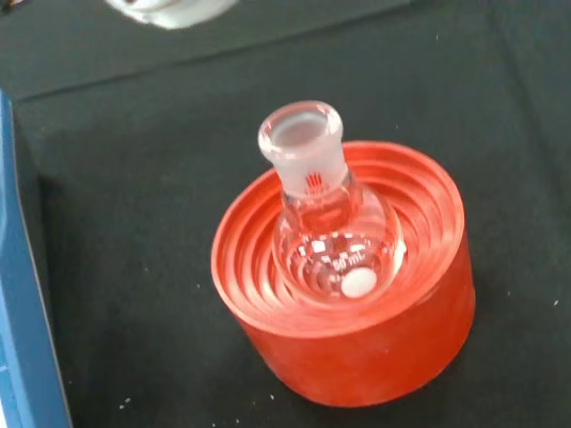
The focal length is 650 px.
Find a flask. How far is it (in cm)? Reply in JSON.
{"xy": [337, 240], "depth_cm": 23.1}
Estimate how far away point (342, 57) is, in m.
0.394
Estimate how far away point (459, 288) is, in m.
0.230
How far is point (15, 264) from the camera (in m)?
0.264
